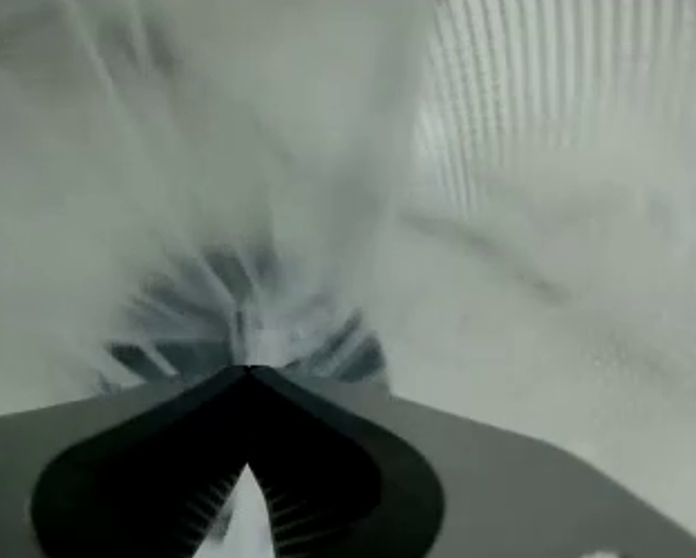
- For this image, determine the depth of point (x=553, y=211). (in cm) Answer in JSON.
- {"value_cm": 29.8}
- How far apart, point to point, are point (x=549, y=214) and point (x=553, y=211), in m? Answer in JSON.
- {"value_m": 0.007}
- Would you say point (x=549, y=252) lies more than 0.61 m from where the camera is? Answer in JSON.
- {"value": false}
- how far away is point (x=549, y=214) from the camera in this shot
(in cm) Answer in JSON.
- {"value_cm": 29.7}
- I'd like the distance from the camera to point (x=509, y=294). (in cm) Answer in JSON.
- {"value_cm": 28.0}
